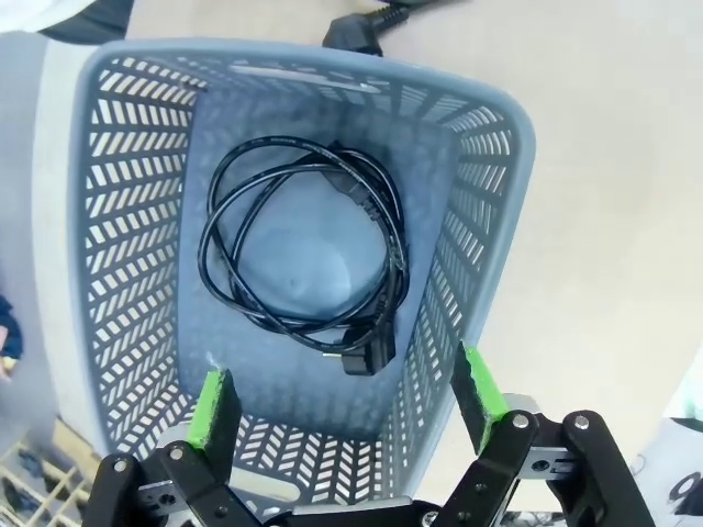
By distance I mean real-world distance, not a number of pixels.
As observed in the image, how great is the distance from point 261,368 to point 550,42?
360mm

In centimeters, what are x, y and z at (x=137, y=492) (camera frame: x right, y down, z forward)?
(-5.6, 5.8, 8.2)

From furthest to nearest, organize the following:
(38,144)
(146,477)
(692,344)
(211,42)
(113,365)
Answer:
(38,144), (692,344), (113,365), (211,42), (146,477)

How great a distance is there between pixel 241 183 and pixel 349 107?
3.73 inches

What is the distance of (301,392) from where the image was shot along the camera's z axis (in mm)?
348

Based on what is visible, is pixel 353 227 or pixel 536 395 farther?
pixel 536 395

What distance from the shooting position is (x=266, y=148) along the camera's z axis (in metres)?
0.282

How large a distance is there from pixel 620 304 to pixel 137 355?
1.328 feet

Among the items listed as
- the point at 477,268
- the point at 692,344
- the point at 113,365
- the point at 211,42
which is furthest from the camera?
the point at 692,344

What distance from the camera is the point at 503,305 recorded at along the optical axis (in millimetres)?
303

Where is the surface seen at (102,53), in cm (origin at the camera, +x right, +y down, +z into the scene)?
(-12.7, -10.9, 15.2)

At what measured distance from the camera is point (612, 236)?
10.81 inches

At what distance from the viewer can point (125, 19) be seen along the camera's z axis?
0.258 m

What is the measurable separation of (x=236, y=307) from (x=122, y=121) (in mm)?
172

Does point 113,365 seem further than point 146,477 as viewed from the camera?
Yes

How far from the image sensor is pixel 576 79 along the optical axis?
24.1 centimetres

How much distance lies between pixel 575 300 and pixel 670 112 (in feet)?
0.601

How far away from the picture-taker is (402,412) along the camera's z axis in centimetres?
28.7

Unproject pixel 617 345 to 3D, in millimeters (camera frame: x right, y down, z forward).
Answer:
(240, 69, 302)

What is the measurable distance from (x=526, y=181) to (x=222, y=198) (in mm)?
226

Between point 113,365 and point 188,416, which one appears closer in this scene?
point 113,365

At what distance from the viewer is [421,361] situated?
26.2cm

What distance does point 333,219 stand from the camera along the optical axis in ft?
0.969
